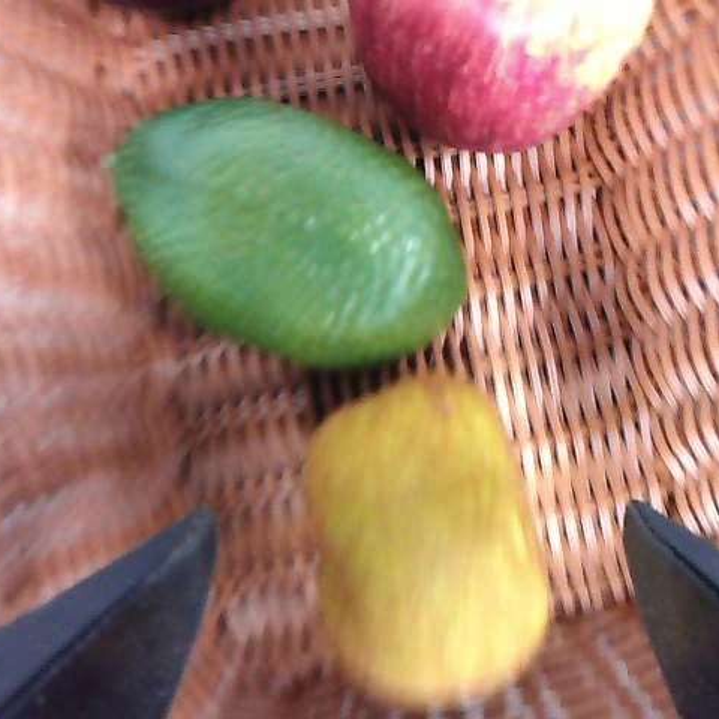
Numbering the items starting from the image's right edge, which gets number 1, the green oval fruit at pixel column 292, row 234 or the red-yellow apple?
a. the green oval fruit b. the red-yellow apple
b. the red-yellow apple
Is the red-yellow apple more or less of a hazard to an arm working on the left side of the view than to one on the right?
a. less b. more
a. less
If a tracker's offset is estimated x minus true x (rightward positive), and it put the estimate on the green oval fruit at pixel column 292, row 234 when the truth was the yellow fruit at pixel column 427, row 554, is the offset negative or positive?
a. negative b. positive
a. negative
